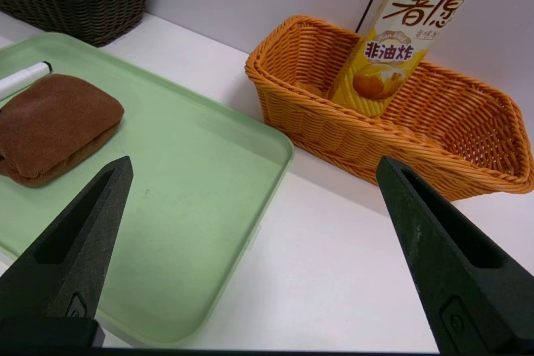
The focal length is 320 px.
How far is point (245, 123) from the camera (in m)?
0.391
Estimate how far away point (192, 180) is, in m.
0.328
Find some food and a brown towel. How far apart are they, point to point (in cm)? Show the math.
Food: pixel (411, 20), depth ≈ 27.7 cm
Brown towel: pixel (57, 121), depth ≈ 27.9 cm
Offset in the image plane ≈ 32.2 cm
Depth offset = 27.9 − 27.7 = 0.2 cm
Straight-line distance = √(offset in the image plane² + depth offset²) = √(32.2² + 0.2²) = 32.2 cm
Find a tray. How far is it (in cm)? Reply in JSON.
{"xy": [210, 158], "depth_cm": 35.1}
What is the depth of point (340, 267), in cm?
29.4
